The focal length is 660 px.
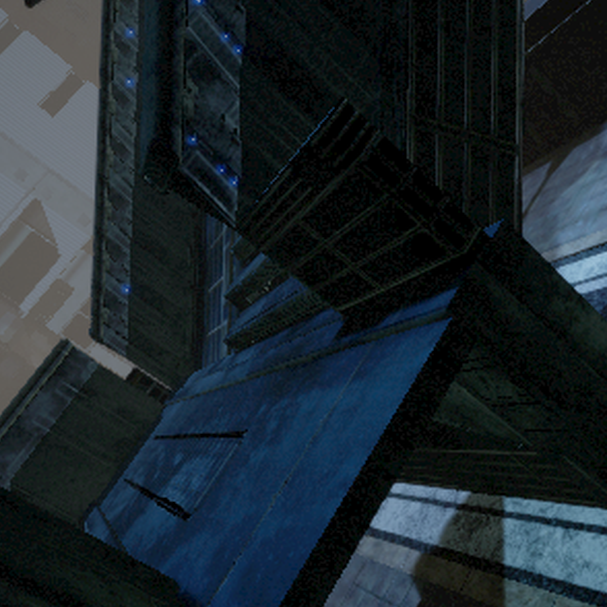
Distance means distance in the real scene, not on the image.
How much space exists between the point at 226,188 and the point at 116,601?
154 centimetres

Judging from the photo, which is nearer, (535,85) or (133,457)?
(133,457)

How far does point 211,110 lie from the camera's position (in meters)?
2.57

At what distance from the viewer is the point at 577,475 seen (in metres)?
2.24

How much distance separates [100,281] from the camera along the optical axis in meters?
6.60

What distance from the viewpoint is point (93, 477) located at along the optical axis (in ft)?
21.0

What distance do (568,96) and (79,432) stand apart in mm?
9056

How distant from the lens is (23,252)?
216ft

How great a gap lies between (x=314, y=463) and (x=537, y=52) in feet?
34.6

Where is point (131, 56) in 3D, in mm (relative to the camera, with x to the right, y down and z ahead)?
(-1577, -2292, 7300)

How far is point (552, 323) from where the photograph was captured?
1.82 m

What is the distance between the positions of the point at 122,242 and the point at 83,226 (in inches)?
2490

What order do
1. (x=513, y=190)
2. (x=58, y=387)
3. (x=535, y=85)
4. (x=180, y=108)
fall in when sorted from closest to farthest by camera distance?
(x=180, y=108), (x=513, y=190), (x=58, y=387), (x=535, y=85)

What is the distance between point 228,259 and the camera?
219 inches

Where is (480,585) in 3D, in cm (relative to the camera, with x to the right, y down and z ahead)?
(161, 259, 560)

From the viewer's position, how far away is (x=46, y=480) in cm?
628

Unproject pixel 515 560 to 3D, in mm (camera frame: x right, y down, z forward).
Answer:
(1909, 2324, 5494)

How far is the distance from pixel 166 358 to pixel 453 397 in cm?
498

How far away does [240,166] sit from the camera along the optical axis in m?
2.62

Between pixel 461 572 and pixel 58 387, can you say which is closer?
pixel 461 572

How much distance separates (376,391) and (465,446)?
147cm

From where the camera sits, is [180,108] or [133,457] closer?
[180,108]

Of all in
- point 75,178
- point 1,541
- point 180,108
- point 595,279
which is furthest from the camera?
point 75,178
